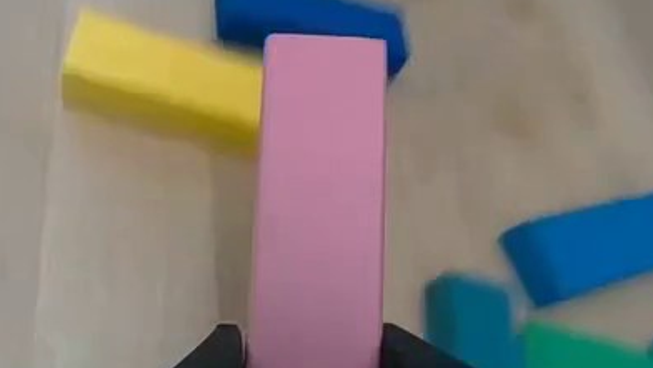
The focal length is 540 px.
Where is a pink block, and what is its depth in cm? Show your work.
Pixel: (319, 227)
Opposite edges: (255, 229), (382, 235)
Span in pixels = sqrt((382 - 255)**2 + (235 - 229)**2) = 127 px
Physical span ~ 2.3 cm
Distance = focal length * physical span / span in pixels = 540 * 2.3 / 127 = 9.8 cm
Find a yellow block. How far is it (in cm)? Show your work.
Pixel: (177, 84)
Opposite edges: (154, 124), (177, 39)
Span in pixels = sqrt((177 - 154)**2 + (124 - 39)**2) = 88 px
Physical span ~ 2.7 cm
Distance = focal length * physical span / span in pixels = 540 * 2.7 / 88 = 16.6 cm
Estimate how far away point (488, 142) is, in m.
0.215
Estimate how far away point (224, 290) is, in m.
0.150
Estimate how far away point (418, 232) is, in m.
0.183
